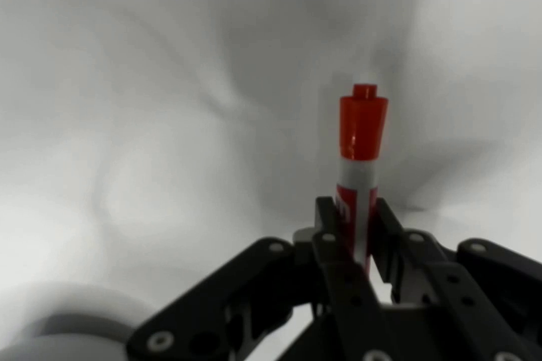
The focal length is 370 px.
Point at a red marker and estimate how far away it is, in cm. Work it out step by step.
Position in the image: (363, 107)
Edge pixels: (340, 175), (377, 179)
Size in the image = sqrt((377 - 340)^2 + (179 - 175)^2) = 37 px
True size: about 1.5 cm
Distance from the camera = focal length * true size / size in the image = 370 * 1.5 / 37 = 15.0 cm
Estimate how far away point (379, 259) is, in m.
0.151
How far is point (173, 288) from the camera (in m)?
0.224
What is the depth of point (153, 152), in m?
0.187
